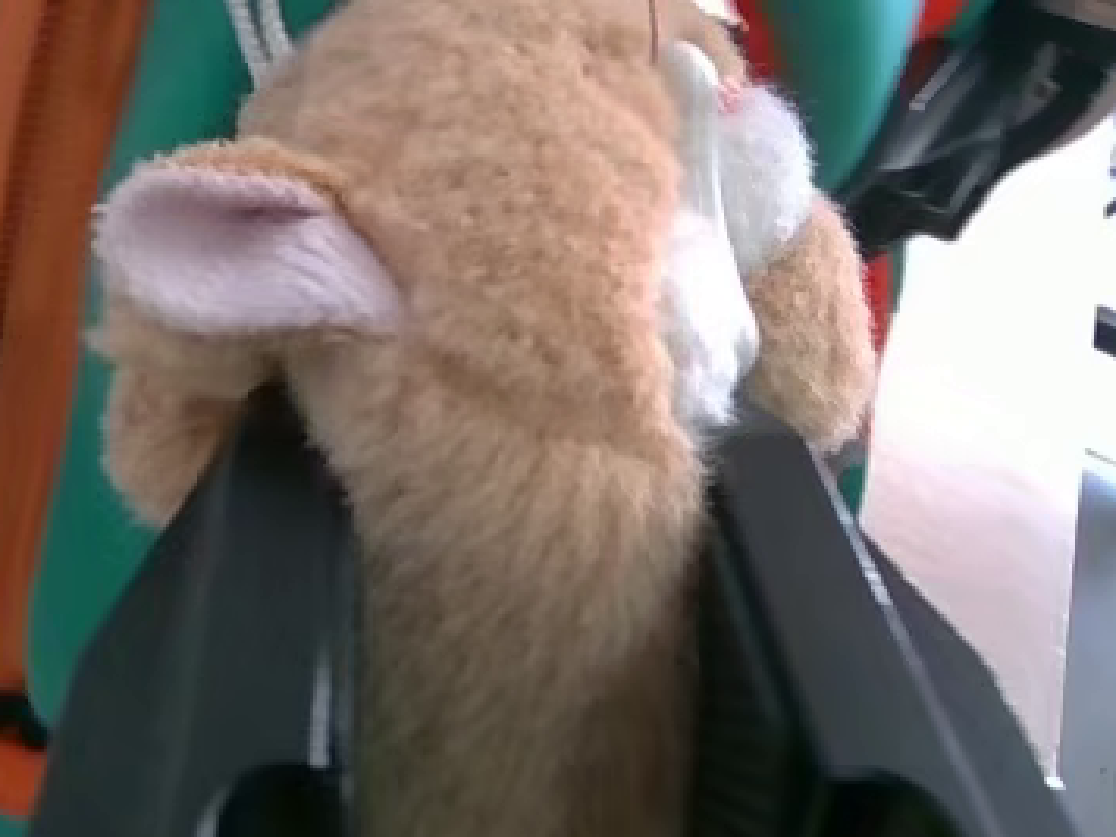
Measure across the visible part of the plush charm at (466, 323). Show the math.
Actual size ≈ 5.3 cm
Endpoints: (315, 27), (685, 750)
Size in pixels = sqrt((685 - 315)^2 + (750 - 27)^2) = 812 px
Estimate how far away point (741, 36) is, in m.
0.115
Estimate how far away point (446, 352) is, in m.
0.071
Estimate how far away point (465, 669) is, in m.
0.069
